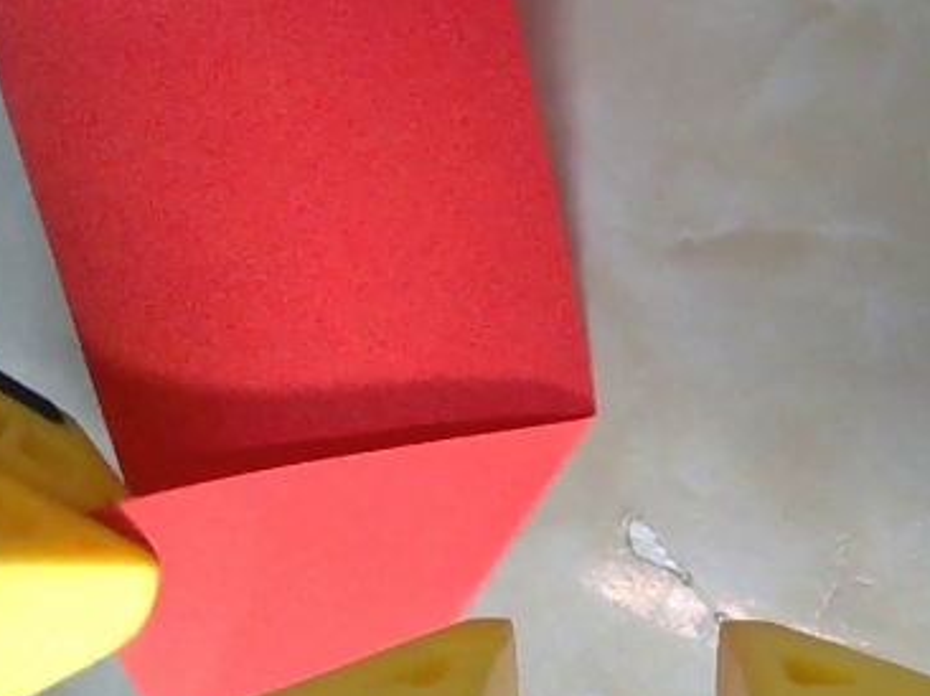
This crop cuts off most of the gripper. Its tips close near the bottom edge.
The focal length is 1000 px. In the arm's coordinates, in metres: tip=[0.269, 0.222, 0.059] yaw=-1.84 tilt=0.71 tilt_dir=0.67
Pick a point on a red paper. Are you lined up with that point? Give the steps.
Red paper: pixel (252, 39)
Going straight down, the gripper lands at: (825, 537)
Error right in the image: about -0.081 m
Error up in the image: about 0.071 m
Image right, in the arm's axes = (cos(yaw), sin(yaw)) = (cos(-1.84), sin(-1.84)) = (-0.266, -0.964)
Image up, in the arm's axes = (-sin(yaw), cos(yaw)) = (0.964, -0.266)
Move = error right * image right + error up * image up = -0.081 * (-0.266, -0.964) + 0.071 * (0.964, -0.266) = (0.090, 0.059) m
New position = tip + move = (0.269, 0.222) + (0.090, 0.059) = (0.359, 0.281) m
Length of the move = sqrt(0.090^2 + 0.059^2) = 0.108 m
Lined up (within 0.02 m)? 0.108 >= 0.02, so no
